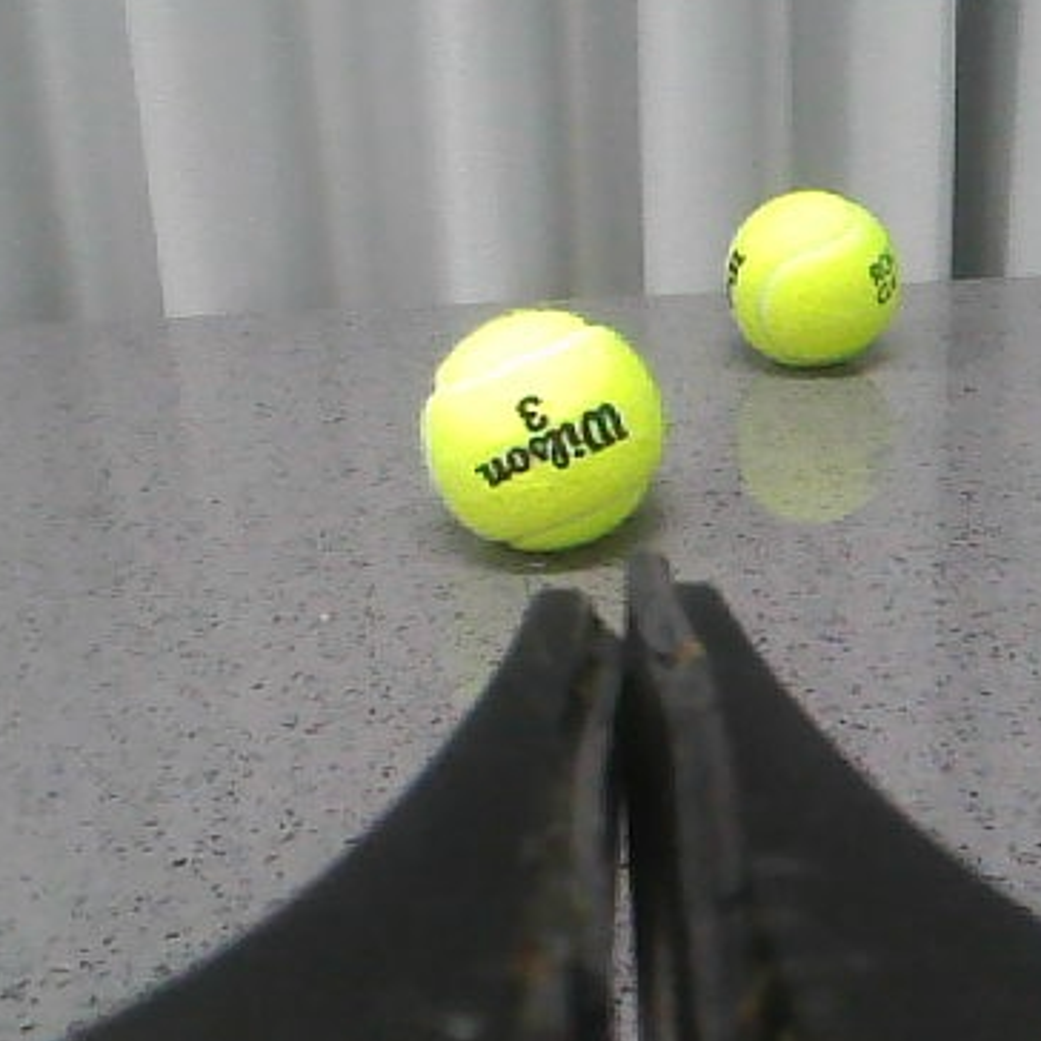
breadth of the Wilson tennis ball near (x=541, y=433) (meters)	0.067
